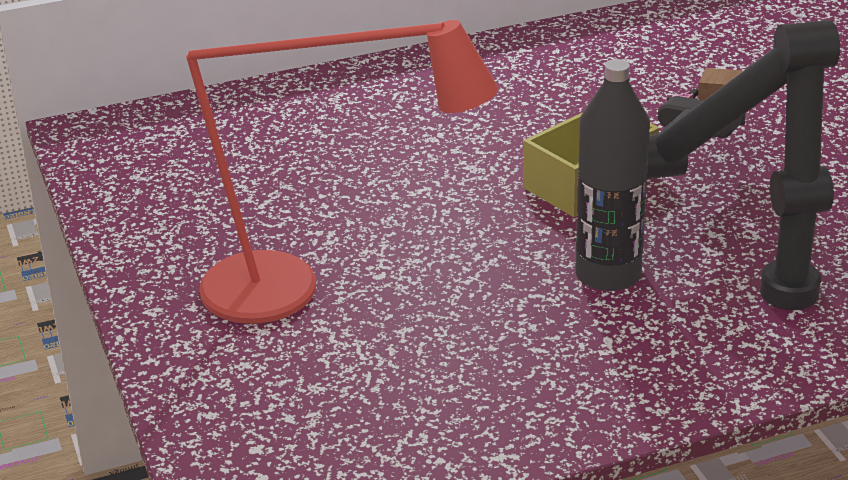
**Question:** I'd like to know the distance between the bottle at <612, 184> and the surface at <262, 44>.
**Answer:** roughly 1.6 ft

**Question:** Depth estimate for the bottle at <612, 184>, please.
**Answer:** roughly 6.9 ft

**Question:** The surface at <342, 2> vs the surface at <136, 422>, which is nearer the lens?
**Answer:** the surface at <136, 422>

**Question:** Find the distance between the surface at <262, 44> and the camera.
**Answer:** roughly 6.6 ft

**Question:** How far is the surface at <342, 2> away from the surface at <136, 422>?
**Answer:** roughly 3.1 ft

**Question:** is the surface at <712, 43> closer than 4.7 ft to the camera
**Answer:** no

